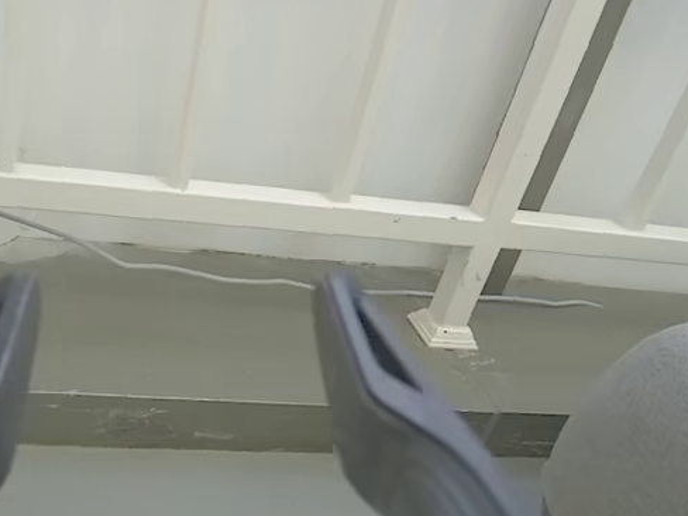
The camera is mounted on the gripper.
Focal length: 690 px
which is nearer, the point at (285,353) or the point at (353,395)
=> point at (353,395)
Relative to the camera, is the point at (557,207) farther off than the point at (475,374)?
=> Yes.
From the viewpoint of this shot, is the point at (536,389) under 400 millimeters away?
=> No.
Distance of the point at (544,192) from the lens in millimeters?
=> 1142
